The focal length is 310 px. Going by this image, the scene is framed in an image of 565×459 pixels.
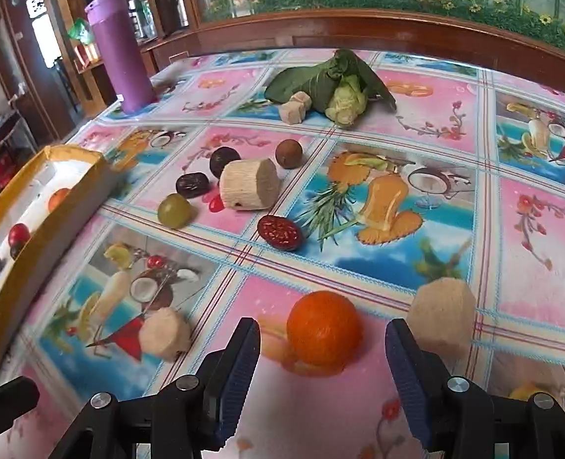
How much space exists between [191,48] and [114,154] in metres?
1.221

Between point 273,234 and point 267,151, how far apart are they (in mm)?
110

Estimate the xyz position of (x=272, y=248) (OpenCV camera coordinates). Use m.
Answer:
(-0.006, 0.012, 0.189)

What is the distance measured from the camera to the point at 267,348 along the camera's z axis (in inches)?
5.80

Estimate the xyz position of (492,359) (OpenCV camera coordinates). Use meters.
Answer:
(0.104, 0.065, 0.115)

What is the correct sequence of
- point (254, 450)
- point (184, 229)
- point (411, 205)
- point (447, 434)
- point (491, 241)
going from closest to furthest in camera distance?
point (447, 434) → point (254, 450) → point (491, 241) → point (411, 205) → point (184, 229)

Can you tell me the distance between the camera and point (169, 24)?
125.1 cm

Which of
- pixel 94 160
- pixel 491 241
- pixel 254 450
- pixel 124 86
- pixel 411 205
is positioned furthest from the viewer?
pixel 124 86

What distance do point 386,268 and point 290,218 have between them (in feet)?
0.235

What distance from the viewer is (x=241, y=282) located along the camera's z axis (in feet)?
0.580

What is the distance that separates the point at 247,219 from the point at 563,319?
0.712 ft

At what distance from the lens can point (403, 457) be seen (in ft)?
0.321

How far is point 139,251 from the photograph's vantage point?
0.694ft

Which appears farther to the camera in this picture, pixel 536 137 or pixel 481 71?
pixel 481 71

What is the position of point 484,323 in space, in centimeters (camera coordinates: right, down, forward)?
(10.5, 4.9, 12.9)

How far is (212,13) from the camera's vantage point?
1.133 m

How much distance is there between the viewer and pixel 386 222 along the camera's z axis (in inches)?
7.37

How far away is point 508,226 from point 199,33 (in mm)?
1486

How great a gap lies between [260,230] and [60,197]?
226mm

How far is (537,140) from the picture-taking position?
0.712ft

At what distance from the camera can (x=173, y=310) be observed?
0.156 m

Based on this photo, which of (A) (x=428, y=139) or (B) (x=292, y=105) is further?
(B) (x=292, y=105)

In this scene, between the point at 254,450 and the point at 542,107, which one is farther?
the point at 542,107
